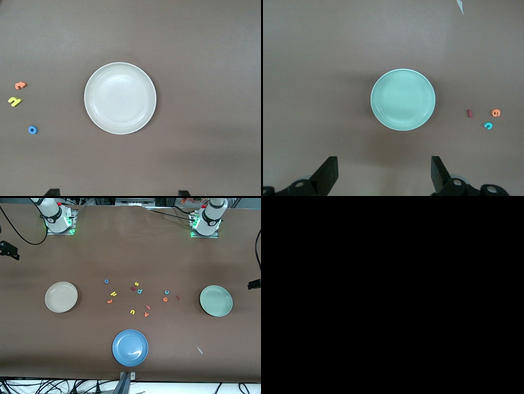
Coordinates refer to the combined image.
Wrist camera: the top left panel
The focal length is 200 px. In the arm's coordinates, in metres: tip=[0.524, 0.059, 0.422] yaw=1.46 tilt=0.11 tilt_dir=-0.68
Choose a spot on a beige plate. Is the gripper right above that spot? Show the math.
Beige plate: at (120, 98)
Spot straight below the gripper: (137, 111)
Offset right in the image ≈ -0.049 m
Offset up in the image ≈ 0.040 m
Image right, in the arm's axes = (cos(yaw), sin(yaw)) = (cos(1.46), sin(1.46)) = (0.111, 0.994)
Image up, in the arm's axes = (-sin(yaw), cos(yaw)) = (-0.994, 0.111)
Move = offset right × image right + offset up × image up = -0.049 × (0.111, 0.994) + 0.040 × (-0.994, 0.111) = (-0.045, -0.044) m
Target = tip + move = (0.524, 0.059) + (-0.045, -0.044) = (0.479, 0.015) m
Length of the move = √((-0.045)² + (-0.044)²) = 0.063 m
Lined up (within 0.02 m)? 0.063 ≥ 0.02, so no
